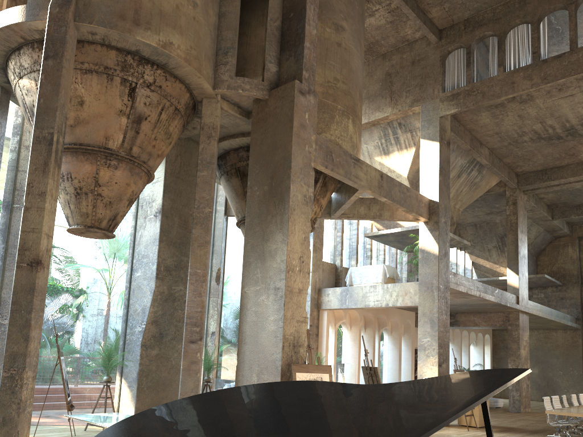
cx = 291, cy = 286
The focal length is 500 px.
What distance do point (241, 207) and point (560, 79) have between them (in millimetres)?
8550

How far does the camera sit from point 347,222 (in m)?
58.0

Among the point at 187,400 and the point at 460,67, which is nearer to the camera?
the point at 187,400

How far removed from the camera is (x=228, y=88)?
903cm

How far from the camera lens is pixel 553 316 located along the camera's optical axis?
2216 cm

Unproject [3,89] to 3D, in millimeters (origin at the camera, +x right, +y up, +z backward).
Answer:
(-5342, 3653, -9269)

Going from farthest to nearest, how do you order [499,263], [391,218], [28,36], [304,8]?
[499,263], [391,218], [304,8], [28,36]

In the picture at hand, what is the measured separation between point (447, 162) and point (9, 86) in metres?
11.3

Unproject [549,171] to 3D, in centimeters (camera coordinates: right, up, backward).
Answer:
(996, 442, -1929)

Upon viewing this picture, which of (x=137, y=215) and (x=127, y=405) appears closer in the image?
(x=127, y=405)

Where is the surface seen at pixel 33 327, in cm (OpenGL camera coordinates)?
(-341, -55, -661)

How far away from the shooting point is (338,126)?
11.4 metres

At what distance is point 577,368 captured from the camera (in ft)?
84.6

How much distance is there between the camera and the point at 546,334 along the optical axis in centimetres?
2700

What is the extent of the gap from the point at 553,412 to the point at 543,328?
17.7 m

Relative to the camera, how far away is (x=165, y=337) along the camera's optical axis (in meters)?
10.9

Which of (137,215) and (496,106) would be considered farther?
(496,106)

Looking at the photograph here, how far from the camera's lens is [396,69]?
15.8m

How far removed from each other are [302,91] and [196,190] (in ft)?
8.47

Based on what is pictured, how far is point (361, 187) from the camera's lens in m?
11.8

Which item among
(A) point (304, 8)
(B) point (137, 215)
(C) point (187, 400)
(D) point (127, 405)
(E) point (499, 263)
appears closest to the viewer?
(C) point (187, 400)

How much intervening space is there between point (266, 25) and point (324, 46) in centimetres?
238

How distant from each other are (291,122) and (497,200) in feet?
51.4
